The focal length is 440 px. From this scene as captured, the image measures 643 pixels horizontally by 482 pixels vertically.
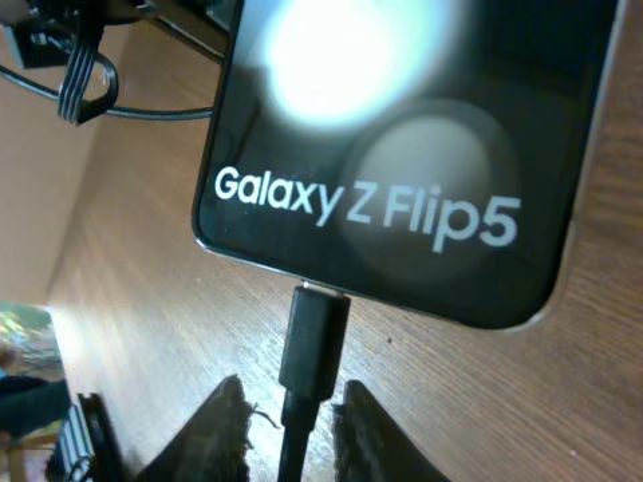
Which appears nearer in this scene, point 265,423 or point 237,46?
point 237,46

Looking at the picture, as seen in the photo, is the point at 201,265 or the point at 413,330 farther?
the point at 201,265

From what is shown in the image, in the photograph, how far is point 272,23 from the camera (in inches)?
3.20

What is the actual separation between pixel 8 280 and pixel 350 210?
2.601 ft

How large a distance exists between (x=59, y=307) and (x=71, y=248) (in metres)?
0.090

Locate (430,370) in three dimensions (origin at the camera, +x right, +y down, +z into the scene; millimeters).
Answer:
(45, 54, 184)

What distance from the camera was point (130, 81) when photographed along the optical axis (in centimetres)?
58.0

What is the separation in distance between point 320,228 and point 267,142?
20 mm

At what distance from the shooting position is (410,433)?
18.5 cm

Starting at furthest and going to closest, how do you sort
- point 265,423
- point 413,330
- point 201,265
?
point 201,265, point 265,423, point 413,330

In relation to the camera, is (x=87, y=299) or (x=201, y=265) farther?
(x=87, y=299)

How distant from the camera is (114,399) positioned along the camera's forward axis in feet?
1.352

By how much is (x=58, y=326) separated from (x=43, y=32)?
0.557 metres

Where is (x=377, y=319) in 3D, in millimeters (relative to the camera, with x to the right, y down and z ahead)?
(26, 37, 209)

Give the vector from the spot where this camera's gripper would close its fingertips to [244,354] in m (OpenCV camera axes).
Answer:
(-0.044, 0.038, 0.183)

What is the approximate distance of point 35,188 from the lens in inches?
25.59

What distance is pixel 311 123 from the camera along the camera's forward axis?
0.075 meters

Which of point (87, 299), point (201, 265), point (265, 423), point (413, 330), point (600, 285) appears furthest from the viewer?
point (87, 299)

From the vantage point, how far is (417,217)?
6.3cm

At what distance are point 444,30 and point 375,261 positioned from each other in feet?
0.117

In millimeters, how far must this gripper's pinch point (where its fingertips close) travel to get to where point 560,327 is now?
105

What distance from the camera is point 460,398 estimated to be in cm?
17.3

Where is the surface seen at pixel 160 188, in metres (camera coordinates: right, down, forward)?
(-0.165, -0.054, 0.435)

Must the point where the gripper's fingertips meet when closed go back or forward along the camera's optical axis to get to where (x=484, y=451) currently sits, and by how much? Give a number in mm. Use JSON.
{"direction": "forward", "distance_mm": 67}

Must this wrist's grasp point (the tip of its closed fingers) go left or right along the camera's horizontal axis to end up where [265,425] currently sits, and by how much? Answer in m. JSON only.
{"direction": "left", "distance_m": 0.026}

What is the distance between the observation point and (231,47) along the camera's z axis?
0.086 metres

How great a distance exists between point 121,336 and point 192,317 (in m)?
0.145
